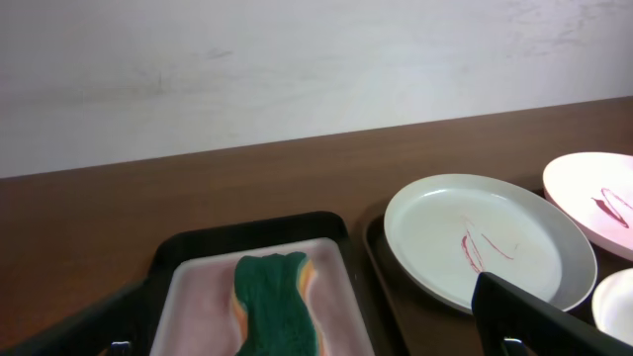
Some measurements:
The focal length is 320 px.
Operator: Going 0.3 meters along the direction the fingers point: short of the green-and-yellow sponge still?
Robot: No.
Operator: Along the approach axis only, how far from the fingertips to the pale green plate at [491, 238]? Reply in plain English.
Robot: Looks like 0.201 meters.
Operator: What planar move lines the claw up with the green-and-yellow sponge, no forward motion? Reply in plain English.
Robot: Correction is 0.032 meters left and 0.132 meters down.
